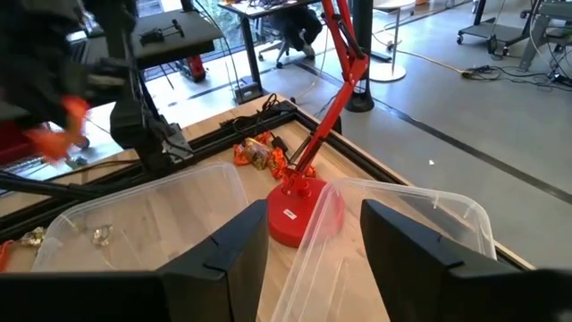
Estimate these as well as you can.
Question: At what distance from the camera does the surface at column 406, row 140 appear? Use a full sentence.
Answer: The surface at column 406, row 140 appears at a camera distance of 2.10 metres.

Question: From the camera, how far is the surface at column 406, row 64? Use a full sentence.
Answer: Along the camera's viewing axis, the surface at column 406, row 64 is 3.11 metres out.

Question: Nearer to camera: the surface at column 205, row 193, or the surface at column 458, row 21? Use a full sentence.
Answer: When the surface at column 205, row 193 and the surface at column 458, row 21 are compared by distance to the camera, the closer is the surface at column 205, row 193.

Question: how much further is the surface at column 291, row 47 than the surface at column 8, row 235 from the cam
Use a full sentence.
Answer: The distance from the camera to the surface at column 291, row 47 exceeds that to the surface at column 8, row 235 by 2.94 metres.

Question: I'm wondering how far the surface at column 481, row 246 is from the surface at column 205, row 193. Use a full sentence.
Answer: As the crow flies, the surface at column 205, row 193 to the surface at column 481, row 246 is 0.49 metres.

Question: Is the surface at column 481, row 246 less than 0.1 metres out from the lens?
Answer: no

Question: Between the surface at column 458, row 21 and the surface at column 406, row 140, how far is it? Use a full sentence.
Answer: distance from the surface at column 406, row 140 to the surface at column 458, row 21 is roughly 2.96 metres

Question: How far is it from the surface at column 8, row 235 over to the surface at column 406, row 64? Use a full sentence.
Answer: Between the surface at column 8, row 235 and the surface at column 406, row 64, the distance is 3.33 metres.

